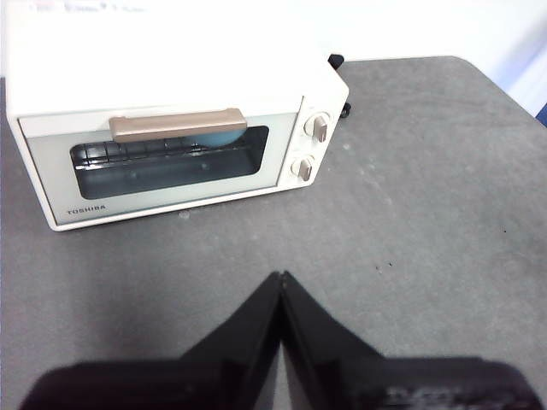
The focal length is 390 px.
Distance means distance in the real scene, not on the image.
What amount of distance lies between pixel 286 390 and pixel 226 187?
26.3 cm

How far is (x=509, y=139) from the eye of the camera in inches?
33.69

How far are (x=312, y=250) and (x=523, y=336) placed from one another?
31.7cm

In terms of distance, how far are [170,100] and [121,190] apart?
140 millimetres

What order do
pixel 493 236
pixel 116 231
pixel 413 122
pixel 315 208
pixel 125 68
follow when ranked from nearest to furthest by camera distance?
pixel 125 68, pixel 116 231, pixel 315 208, pixel 493 236, pixel 413 122

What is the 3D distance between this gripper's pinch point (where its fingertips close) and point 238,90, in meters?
0.32

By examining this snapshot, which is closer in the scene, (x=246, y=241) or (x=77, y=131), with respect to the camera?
(x=77, y=131)

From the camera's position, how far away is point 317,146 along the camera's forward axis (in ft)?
1.74

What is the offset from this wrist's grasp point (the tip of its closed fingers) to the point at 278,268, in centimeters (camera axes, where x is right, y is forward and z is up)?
(-0.3, 39.4, -5.9)

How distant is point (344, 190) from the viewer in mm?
649

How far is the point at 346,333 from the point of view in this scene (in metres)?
0.09

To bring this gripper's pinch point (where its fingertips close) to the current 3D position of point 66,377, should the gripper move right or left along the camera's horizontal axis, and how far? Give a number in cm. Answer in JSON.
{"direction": "left", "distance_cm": 3.0}

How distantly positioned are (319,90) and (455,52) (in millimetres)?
757

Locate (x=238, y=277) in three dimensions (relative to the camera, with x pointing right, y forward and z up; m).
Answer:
(-0.054, 0.505, -0.093)

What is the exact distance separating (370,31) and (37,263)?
78.2 centimetres

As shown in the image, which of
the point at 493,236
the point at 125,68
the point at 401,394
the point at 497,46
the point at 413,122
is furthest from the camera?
the point at 497,46

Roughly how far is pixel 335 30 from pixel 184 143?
516 millimetres

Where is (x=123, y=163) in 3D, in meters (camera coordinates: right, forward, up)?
(-0.177, 0.440, 0.048)

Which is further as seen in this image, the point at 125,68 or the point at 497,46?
the point at 497,46

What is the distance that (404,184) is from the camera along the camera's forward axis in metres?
0.69

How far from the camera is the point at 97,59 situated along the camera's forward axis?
0.40m

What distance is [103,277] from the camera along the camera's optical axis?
468 millimetres

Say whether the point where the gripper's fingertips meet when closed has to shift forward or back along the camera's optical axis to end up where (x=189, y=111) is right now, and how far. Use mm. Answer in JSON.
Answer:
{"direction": "forward", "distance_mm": 265}

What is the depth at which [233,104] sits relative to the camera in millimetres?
417

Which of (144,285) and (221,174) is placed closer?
(144,285)

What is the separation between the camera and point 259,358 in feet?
0.28

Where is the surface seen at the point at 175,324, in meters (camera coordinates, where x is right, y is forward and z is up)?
(-0.121, 0.450, -0.137)
